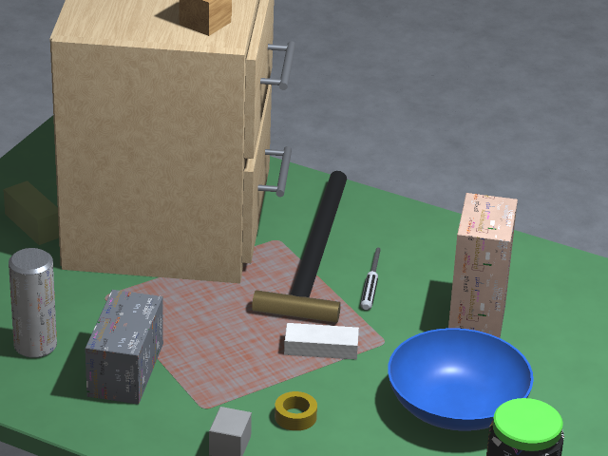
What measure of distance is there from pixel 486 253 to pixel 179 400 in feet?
1.355

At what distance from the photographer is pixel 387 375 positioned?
2381mm

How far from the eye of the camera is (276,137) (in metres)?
4.270

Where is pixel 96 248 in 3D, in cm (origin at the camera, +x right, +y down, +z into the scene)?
(-27.0, 2.7, 251.7)

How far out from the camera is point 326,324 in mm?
2462

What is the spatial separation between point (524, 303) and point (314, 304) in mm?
279

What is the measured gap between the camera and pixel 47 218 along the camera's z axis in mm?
2571

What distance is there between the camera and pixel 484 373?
2372 millimetres

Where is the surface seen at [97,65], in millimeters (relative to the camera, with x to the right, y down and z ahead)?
(-252, -199, 2361)

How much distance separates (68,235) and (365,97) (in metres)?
1.992

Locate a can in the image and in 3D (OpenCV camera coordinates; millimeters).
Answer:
(32, 302), at (-327, 90, 2334)

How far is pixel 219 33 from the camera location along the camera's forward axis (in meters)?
2.379

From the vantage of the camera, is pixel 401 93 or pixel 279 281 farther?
pixel 401 93

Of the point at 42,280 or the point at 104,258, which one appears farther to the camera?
the point at 104,258

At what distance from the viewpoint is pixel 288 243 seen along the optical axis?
2608 mm

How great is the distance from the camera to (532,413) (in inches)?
83.30

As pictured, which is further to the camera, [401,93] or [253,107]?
[401,93]

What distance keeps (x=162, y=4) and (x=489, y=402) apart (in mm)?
643
